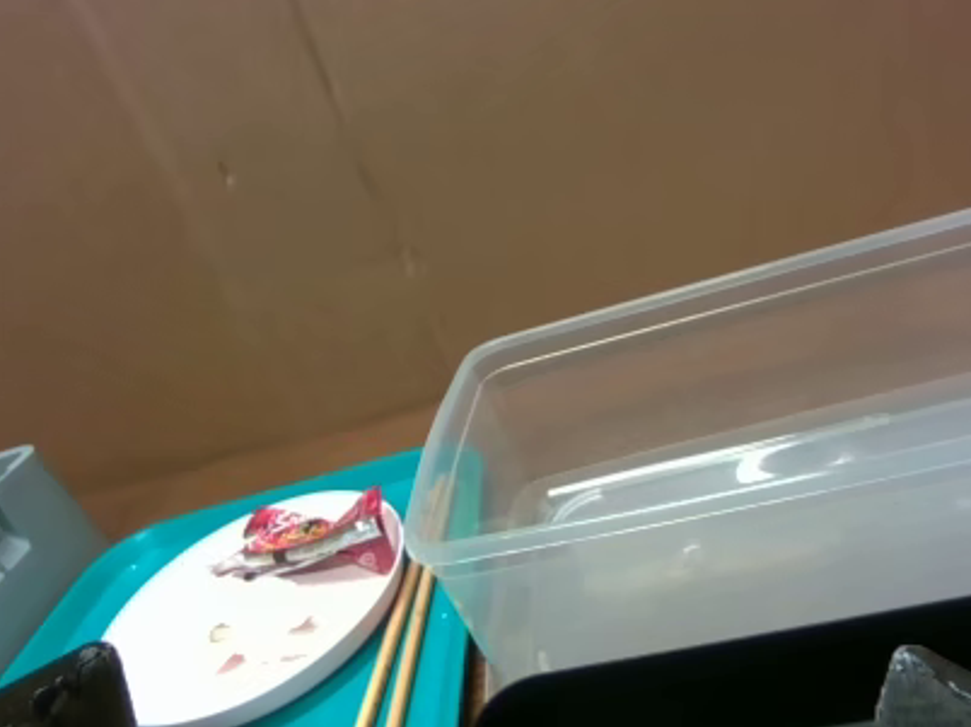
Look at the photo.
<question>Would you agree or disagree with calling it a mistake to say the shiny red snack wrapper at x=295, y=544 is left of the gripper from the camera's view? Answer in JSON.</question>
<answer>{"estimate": "disagree"}</answer>
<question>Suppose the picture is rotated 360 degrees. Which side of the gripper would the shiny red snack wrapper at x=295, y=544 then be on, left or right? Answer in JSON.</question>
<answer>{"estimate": "left"}</answer>
